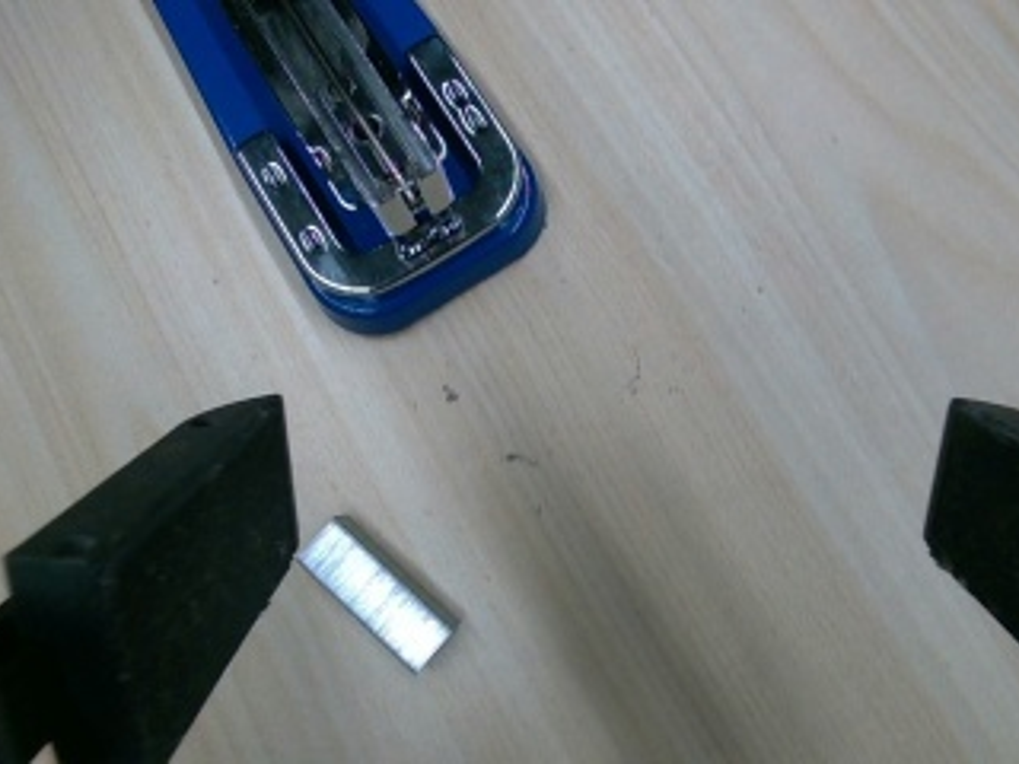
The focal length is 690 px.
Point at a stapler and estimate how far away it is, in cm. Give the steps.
Pixel: (383, 167)
Edges: (250, 182), (457, 58)
Span in pixels = sqrt((457 - 250)^2 + (182 - 58)^2) = 241 px
Real span ≈ 5.4 cm
Distance = focal length * real span / span in pixels = 690 * 5.4 / 241 = 15.5 cm
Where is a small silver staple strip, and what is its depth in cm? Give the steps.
Pixel: (342, 558)
Edges: (319, 536), (438, 647)
Span in pixels = sqrt((438 - 319)^2 + (647 - 536)^2) = 163 px
Real span ≈ 3.4 cm
Distance = focal length * real span / span in pixels = 690 * 3.4 / 163 = 14.4 cm
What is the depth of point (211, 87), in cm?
15.7
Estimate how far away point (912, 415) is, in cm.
15.4
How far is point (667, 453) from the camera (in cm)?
15.5
